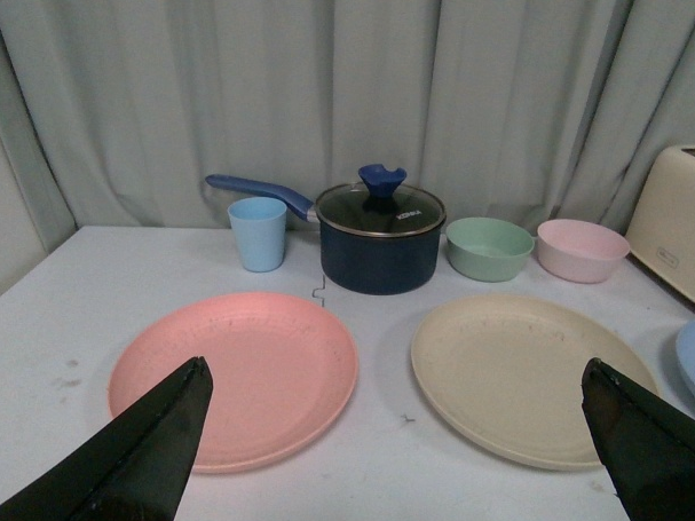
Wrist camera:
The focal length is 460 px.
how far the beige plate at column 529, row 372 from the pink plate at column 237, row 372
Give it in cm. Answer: 29.0
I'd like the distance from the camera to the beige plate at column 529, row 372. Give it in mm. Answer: 453
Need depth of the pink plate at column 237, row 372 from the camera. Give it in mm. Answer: 449
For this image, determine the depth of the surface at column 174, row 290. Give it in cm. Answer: 58.3
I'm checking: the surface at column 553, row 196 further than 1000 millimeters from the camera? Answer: nope
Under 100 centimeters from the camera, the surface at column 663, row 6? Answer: yep
